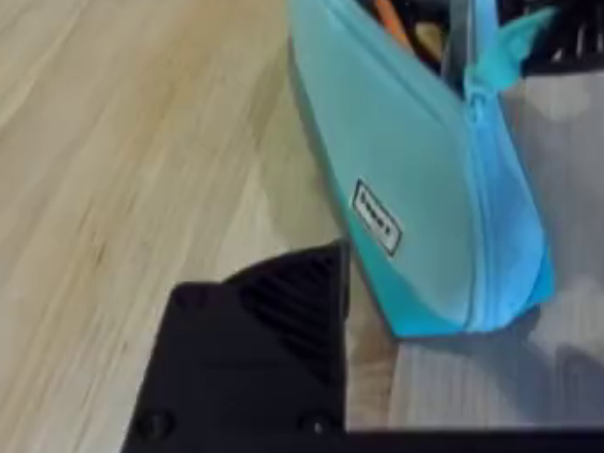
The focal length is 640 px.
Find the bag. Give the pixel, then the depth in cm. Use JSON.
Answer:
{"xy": [417, 179], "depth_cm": 24.3}

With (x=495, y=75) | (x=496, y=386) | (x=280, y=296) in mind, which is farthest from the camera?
(x=496, y=386)

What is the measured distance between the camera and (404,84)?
0.772 feet

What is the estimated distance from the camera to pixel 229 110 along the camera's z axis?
362 millimetres

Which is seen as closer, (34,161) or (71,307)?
(71,307)

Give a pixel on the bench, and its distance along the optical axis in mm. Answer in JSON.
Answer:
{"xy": [46, 234], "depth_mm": 325}

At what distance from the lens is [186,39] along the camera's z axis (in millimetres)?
394

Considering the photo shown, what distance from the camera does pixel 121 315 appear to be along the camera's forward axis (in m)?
0.300

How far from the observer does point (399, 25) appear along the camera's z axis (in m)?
0.345

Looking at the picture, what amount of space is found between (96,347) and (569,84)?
0.939 ft

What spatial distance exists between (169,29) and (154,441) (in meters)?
0.335

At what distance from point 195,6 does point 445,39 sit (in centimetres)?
16.7

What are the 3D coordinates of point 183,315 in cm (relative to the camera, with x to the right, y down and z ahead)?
(-2.4, 1.9, 13.8)

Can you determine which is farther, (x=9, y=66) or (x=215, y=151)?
(x=9, y=66)

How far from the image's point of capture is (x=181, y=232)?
321 millimetres

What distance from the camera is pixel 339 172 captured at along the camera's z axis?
0.287 metres

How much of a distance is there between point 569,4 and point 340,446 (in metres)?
0.146

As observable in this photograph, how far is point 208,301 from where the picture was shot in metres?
0.141

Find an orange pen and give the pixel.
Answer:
(394, 22)

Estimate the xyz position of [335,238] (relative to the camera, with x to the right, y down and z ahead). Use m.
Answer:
(0.017, 0.006, 0.314)
